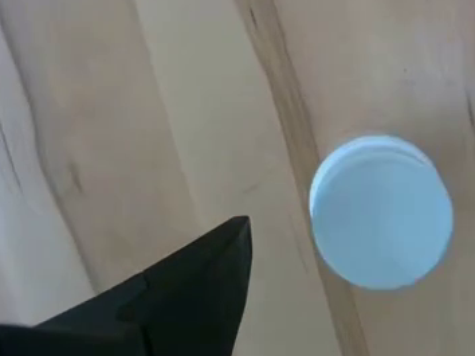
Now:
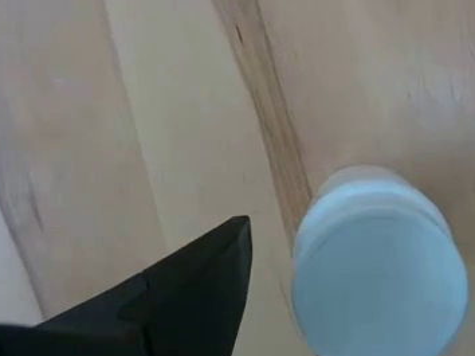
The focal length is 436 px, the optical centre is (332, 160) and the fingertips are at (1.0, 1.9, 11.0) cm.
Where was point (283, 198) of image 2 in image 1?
[296, 161]
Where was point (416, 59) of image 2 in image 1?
[410, 37]
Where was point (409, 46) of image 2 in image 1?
[403, 25]
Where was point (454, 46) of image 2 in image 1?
[442, 24]
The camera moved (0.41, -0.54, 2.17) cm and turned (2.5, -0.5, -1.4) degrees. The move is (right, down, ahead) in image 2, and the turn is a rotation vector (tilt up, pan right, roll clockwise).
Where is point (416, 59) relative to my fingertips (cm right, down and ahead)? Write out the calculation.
In image 1: (410, 37)
Lens distortion: small
Corrected for the turn = (410, 37) rotated by (-2.5, 0.5, 1.4) degrees = (416, 59)
Shift in x = 416 - 416 = 0 px, too small to triangulate
Estimated depth ≈ 15.2 cm
Right of the camera = (x - centre x) * depth / focal length = (416 - 332) * 15.2 / 436 = 2.9 cm
Down from the camera = (y - centre y) * depth / focal length = (59 - 160) * 15.2 / 436 = -3.5 cm
Offset = (right, down, depth) - fingertips = (2.9, -3.5, 15.2) - (1.0, 1.9, 11.0) = (1.9, -5.4, 4.2) cm
Between the fingers? no
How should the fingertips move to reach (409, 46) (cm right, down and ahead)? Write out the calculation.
In image 1: (403, 25)
Lens distortion: small
Corrected for the turn = (403, 25) rotated by (-2.5, 0.5, 1.4) degrees = (409, 47)
Shift in y = 47 - 46 = 1 px, too small to triangulate
Estimated depth ≈ 15.2 cm
Right of the camera = (x - centre x) * depth / focal length = (409 - 332) * 15.2 / 436 = 2.7 cm
Down from the camera = (y - centre y) * depth / focal length = (46 - 160) * 15.2 / 436 = -4.0 cm
Offset = (right, down, depth) - fingertips = (2.7, -4.0, 15.2) - (1.0, 1.9, 11.0) = (1.7, -5.9, 4.2) cm
Between the fingers? no
